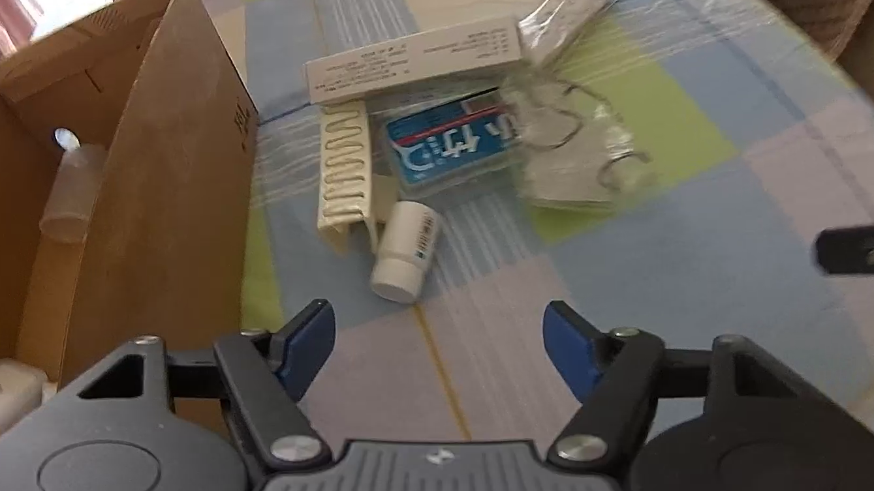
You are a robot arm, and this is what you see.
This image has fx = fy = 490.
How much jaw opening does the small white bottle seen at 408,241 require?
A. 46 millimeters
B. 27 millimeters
B
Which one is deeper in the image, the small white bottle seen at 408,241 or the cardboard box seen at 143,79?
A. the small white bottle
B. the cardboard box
A
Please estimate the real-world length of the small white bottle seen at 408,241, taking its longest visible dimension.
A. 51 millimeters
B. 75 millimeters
A
